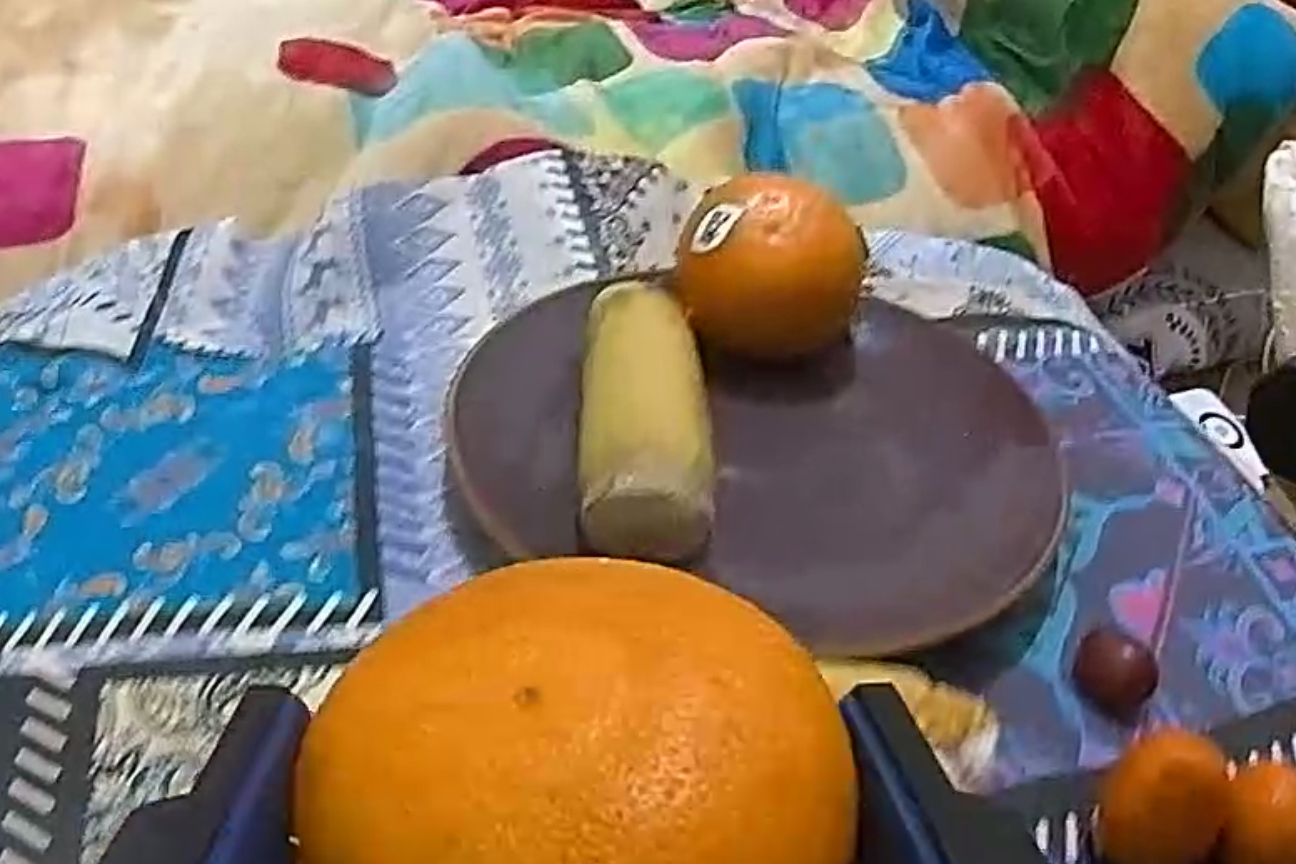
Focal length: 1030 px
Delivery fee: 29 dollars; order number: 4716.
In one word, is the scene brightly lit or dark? Bright
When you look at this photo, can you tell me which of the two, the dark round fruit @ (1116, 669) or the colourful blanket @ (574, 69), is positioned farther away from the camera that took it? the colourful blanket
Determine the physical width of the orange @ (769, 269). 6.6 centimeters
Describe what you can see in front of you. A large orange fruit is between the gripper's jaws, in front of a dark plate with a pale yellow, elongated item on it and a stickered orange at its far edge. A small dark red round item and some small orange fruits lie to the right. Everything rests on a patterned blue and white cloth, with a multicoloured fabric behind it.
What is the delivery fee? The delivery fee is 29 dollars.
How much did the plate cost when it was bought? I can't tell what the plate cost from a photo.
